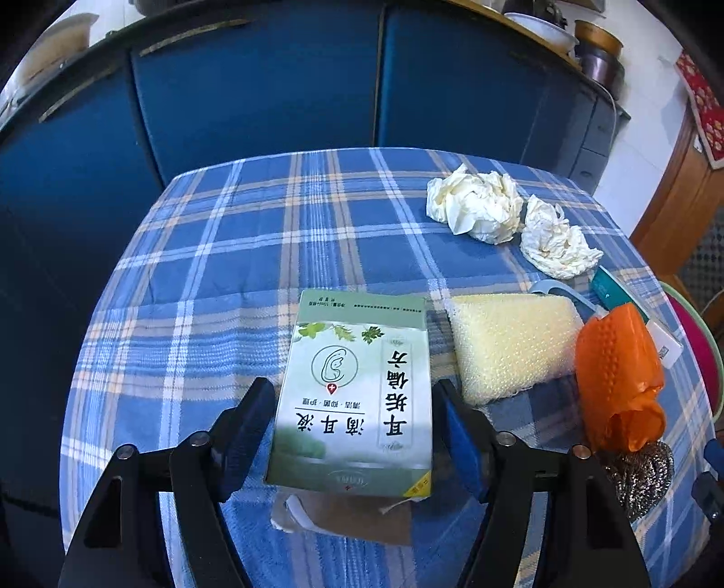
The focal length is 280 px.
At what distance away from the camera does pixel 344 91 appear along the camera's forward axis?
0.35 m

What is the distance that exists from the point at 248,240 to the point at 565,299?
21.3 centimetres

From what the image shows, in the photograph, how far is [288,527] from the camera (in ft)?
0.26

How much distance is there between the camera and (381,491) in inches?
3.03

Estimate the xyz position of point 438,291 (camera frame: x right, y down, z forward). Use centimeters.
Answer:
(4.8, -1.0, 15.9)

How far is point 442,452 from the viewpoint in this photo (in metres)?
0.11

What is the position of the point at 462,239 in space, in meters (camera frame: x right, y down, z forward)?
(0.078, -0.050, 0.189)

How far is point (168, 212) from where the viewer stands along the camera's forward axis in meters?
0.22

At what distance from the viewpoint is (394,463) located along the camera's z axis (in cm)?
8.3

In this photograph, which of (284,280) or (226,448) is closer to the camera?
(226,448)

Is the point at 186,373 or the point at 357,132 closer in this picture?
the point at 186,373

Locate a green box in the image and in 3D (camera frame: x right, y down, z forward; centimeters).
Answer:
(358, 394), at (0.1, 3.1, 9.7)

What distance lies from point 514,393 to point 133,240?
12.23 inches

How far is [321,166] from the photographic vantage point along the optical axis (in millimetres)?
252

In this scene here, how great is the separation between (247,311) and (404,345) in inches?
3.55

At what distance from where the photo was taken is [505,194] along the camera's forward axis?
0.510 feet

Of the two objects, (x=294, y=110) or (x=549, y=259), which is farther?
(x=294, y=110)

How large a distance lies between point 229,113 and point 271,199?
0.25m
